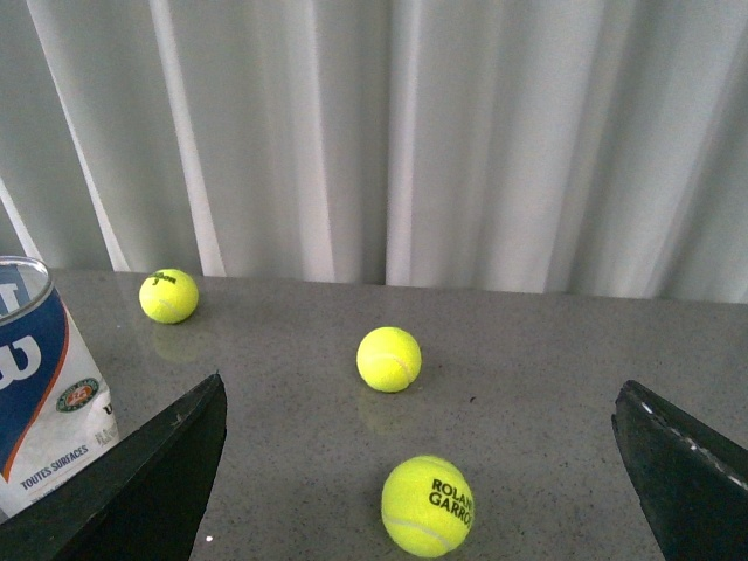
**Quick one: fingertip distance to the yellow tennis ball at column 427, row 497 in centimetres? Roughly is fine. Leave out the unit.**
25

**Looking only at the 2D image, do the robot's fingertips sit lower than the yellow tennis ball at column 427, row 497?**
no

